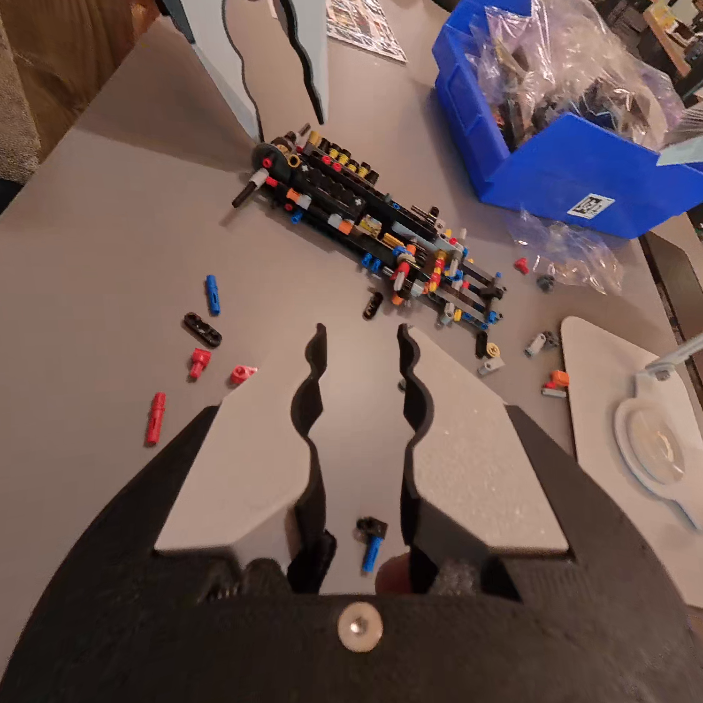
1. How far away from the viewer does the model at x=377, y=217 sit?
A) 57.6 cm B) 28.1 cm
B)
2. How far away from the viewer does pixel x=558, y=250 sit?
A) 18.1 cm B) 8.4 cm C) 4.0 cm D) 38.6 cm
D)
3. How far away from the viewer does pixel x=534, y=34 sit?
A) 20.5 cm B) 116.9 cm C) 65.4 cm D) 36.6 cm
D)
4. How far away from the viewer does pixel x=454, y=281 sit?
A) 15.1 cm B) 28.9 cm
B)
5. How far away from the viewer does pixel x=49, y=338 sit?
A) 18.0 cm B) 9.2 cm C) 12.9 cm D) 25.3 cm
A)
6. How far away from the viewer does pixel x=26, y=92 sit?
A) 30.8 cm B) 64.7 cm
B)
7. Pixel x=431, y=26 is less than 23 cm from camera, true?
A) No B) Yes
A)
8. I want to know how far pixel x=365, y=72 is from the camera.
A) 40.9 cm B) 65.9 cm
A)
